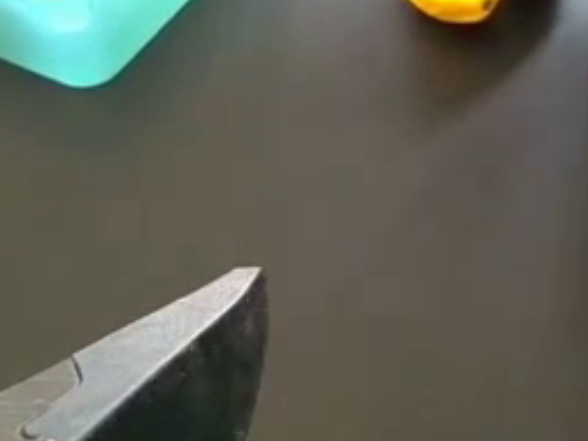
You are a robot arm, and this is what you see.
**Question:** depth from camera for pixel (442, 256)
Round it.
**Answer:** 34 centimeters

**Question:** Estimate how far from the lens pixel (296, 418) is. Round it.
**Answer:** 29 centimeters

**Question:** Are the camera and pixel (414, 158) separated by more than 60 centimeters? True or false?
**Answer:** False

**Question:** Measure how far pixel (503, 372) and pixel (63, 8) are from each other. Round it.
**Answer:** 25 centimeters

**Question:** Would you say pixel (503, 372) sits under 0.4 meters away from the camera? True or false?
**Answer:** True

